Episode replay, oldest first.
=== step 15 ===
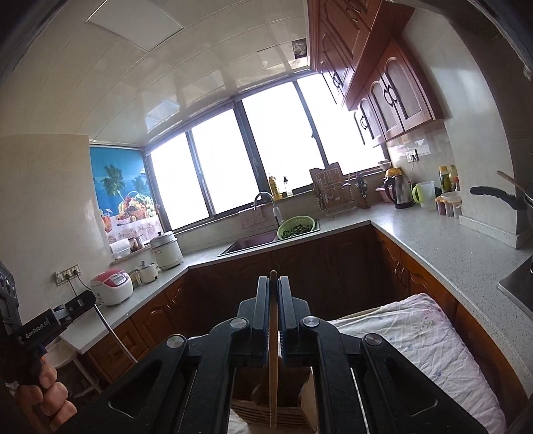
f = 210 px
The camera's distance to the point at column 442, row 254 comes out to 0.50 m.
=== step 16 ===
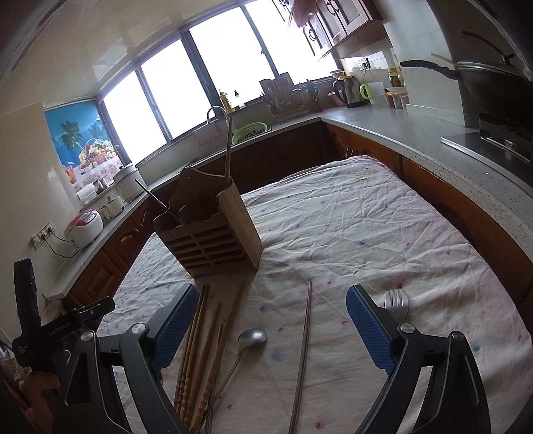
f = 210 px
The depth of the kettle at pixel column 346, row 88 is 1.10 m.
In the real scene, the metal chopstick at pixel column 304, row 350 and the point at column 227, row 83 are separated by 2.20 m, point to point.
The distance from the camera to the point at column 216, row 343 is 0.24 m.
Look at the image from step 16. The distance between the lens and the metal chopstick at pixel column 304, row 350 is 0.19 m.
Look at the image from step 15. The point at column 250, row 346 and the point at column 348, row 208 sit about 1.68 m from each other.
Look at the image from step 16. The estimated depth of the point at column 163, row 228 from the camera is 0.32 m.
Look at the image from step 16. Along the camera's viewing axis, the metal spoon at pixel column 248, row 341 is 0.22 m out.
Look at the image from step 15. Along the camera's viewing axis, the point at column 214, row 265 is 1.51 m out.
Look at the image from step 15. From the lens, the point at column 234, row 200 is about 2.19 m away.
